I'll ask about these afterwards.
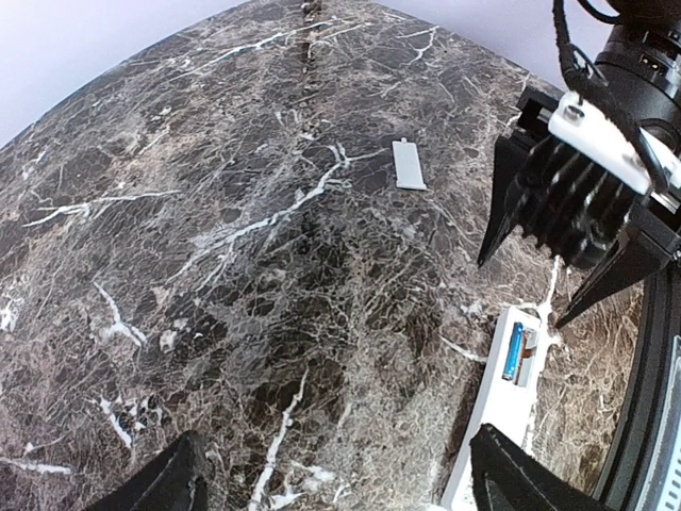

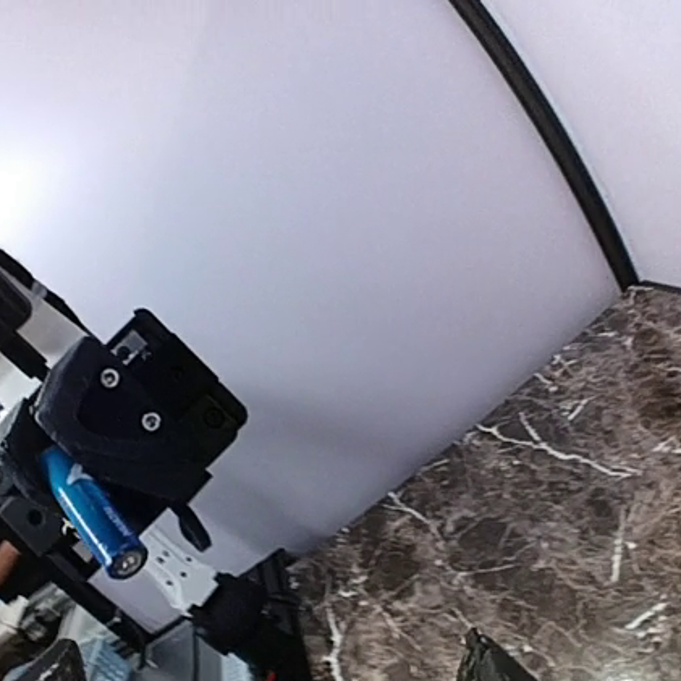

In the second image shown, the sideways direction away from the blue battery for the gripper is right.
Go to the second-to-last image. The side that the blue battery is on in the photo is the right.
